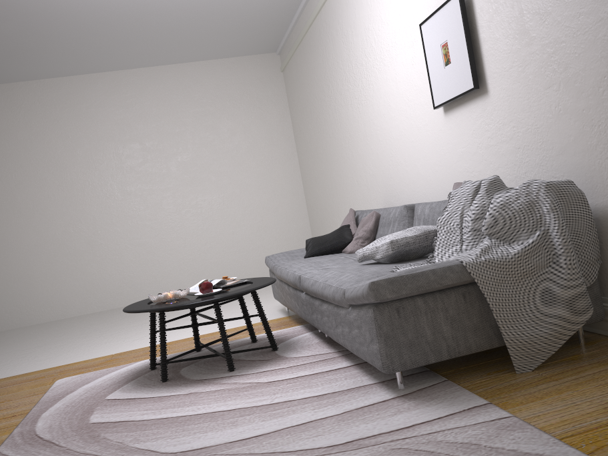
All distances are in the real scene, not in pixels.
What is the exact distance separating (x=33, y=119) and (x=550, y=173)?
23.3 ft

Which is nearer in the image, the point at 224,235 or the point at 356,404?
the point at 356,404

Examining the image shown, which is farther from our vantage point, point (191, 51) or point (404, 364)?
point (191, 51)

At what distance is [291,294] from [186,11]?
148 inches

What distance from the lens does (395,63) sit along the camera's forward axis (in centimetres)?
460

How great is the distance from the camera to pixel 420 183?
4556mm

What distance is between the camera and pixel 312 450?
2016 millimetres

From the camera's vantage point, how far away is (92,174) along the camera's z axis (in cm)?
811

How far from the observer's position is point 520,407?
2083mm

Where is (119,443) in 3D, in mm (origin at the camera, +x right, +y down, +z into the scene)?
(-760, 890, 2461)

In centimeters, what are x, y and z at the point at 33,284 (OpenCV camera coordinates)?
(-360, 75, 795)

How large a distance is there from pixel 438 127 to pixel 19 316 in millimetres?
6335

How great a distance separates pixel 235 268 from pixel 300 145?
1.97 meters

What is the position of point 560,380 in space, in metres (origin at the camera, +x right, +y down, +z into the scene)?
(0.99, 0.59, 2.27)

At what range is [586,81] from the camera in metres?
2.59

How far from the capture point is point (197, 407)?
109 inches

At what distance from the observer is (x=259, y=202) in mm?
8570

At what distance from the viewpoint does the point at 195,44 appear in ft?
25.1

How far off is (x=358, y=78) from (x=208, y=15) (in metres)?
2.22

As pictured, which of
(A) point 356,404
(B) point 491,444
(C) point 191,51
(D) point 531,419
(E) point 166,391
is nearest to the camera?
(B) point 491,444

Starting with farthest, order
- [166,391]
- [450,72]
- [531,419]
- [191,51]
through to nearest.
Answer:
1. [191,51]
2. [450,72]
3. [166,391]
4. [531,419]

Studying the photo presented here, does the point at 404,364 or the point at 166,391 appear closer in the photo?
the point at 404,364

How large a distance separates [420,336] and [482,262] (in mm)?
405
